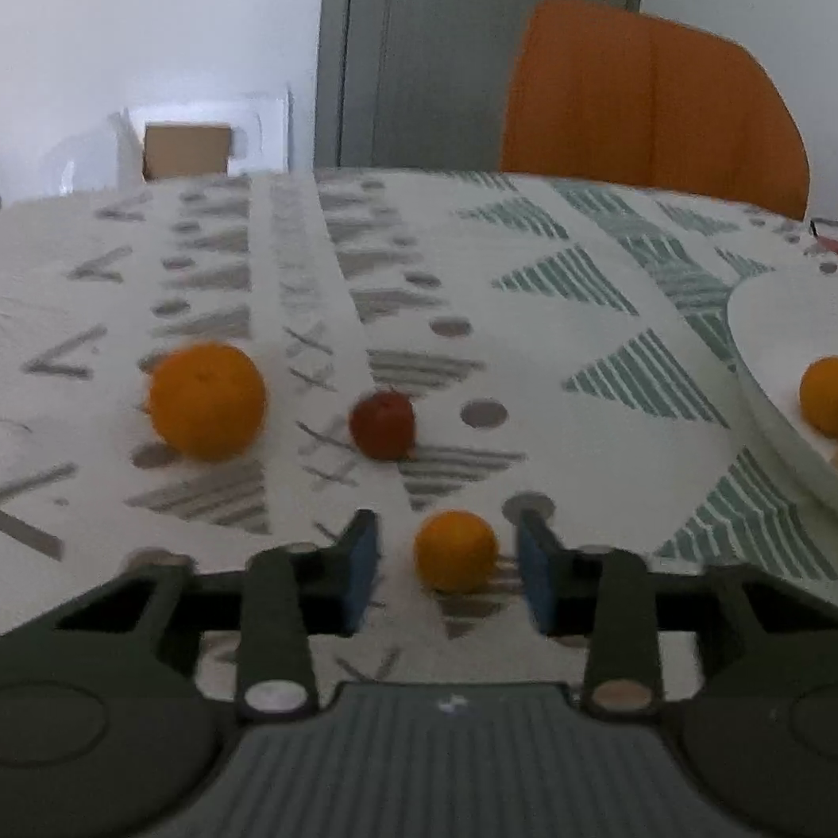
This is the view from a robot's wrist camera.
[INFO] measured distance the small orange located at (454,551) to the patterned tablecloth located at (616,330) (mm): 167
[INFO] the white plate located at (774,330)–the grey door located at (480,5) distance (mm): 1454
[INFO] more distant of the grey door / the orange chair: grey door
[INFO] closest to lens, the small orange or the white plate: small orange
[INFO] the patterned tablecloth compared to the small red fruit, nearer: small red fruit
